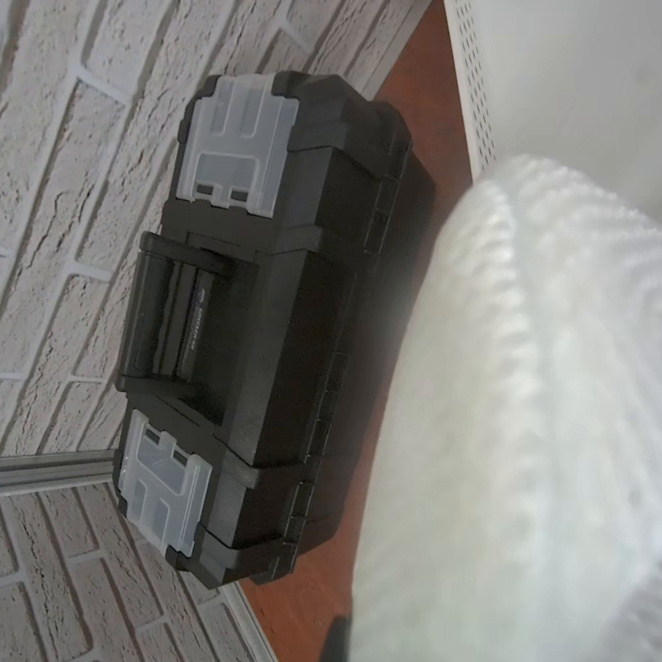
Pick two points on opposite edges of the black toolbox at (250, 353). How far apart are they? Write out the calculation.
Actual size ≈ 41.1 cm
Endpoints: (184, 569), (336, 76)
Apparent size = √((336 - 184)² + (569 - 76)²) = 516 px
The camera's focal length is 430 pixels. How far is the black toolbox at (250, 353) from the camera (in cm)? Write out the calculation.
Distance from the camera = focal length · actual size / apparent size = 430 · 41.1 / 516 = 34.2 cm
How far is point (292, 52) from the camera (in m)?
0.481
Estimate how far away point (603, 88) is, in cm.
36.5
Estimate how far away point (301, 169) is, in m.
0.336
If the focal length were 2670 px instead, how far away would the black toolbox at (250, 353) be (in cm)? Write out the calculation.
Distance from the camera = focal length · actual size / apparent size = 2670 · 41.1 / 516 = 212.7 cm
